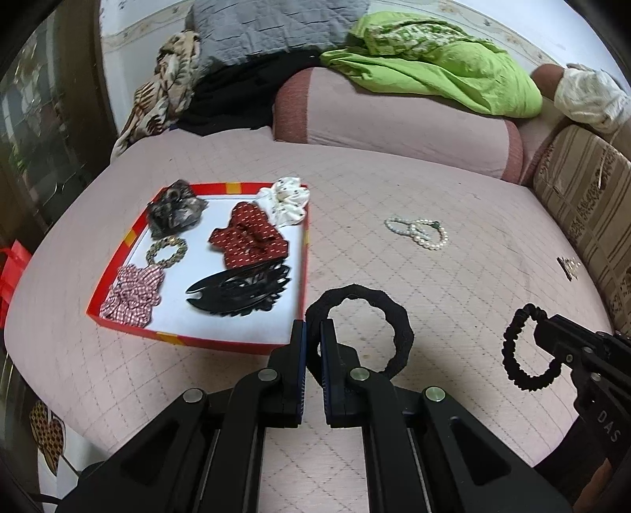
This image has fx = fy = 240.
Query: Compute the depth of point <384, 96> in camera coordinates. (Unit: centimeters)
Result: Looks like 50.8 cm.
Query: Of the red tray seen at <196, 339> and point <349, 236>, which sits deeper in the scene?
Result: It would be point <349, 236>.
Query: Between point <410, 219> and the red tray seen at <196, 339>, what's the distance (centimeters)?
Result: It's about 35.5 cm.
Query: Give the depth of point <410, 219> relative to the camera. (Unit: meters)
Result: Maybe 0.379 m.
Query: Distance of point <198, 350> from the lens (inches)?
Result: Depth: 8.4 in.
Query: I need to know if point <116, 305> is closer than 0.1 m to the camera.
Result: no
